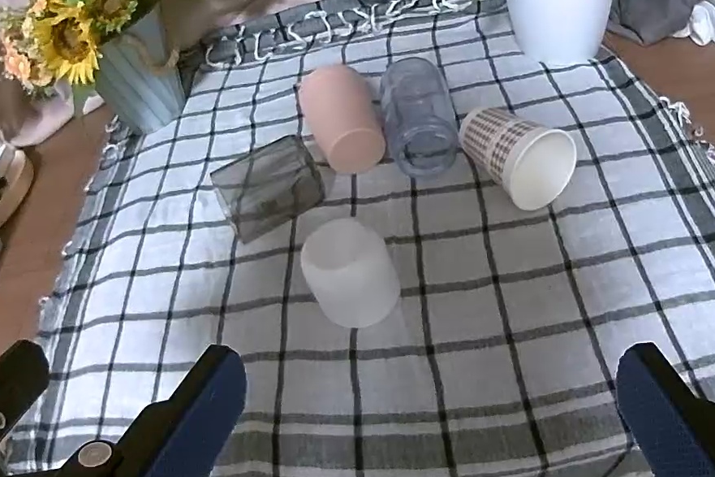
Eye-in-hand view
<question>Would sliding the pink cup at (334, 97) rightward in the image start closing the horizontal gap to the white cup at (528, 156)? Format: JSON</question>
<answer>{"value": "yes"}</answer>
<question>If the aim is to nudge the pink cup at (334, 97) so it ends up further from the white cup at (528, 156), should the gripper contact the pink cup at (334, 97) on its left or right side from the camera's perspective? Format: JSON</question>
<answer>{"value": "right"}</answer>
